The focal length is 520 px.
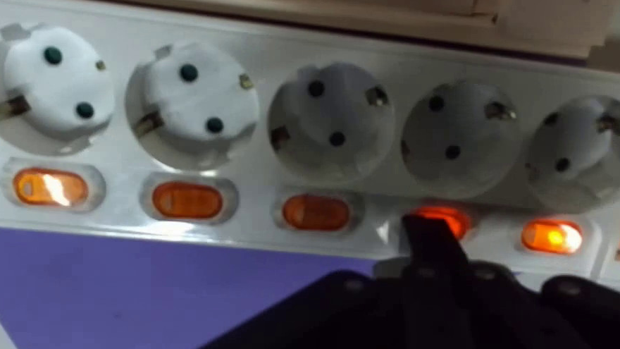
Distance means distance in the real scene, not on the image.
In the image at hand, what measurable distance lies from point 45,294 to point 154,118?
0.320ft

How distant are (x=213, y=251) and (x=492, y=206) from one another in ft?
0.361

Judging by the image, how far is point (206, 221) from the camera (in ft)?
0.561

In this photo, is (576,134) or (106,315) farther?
(106,315)

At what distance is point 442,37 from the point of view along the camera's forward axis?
16.2 centimetres

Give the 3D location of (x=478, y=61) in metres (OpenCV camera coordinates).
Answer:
(0.051, -0.034, 0.157)

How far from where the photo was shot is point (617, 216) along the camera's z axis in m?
0.174

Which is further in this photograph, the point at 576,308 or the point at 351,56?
the point at 351,56

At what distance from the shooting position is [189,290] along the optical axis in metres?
0.216

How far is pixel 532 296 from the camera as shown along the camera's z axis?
0.393ft

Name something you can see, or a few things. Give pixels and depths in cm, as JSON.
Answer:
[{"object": "lit switch", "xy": [454, 218], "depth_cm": 17.2}]

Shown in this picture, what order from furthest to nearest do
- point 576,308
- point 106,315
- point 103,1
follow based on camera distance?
point 106,315 > point 103,1 > point 576,308

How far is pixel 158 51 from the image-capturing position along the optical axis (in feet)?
0.511

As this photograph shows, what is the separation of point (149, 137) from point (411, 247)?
0.289 ft

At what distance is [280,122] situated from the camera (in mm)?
172

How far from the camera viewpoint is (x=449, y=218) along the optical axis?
0.565ft

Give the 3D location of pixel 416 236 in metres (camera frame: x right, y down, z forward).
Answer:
(0.031, 0.018, 0.151)

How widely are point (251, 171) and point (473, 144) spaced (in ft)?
0.256
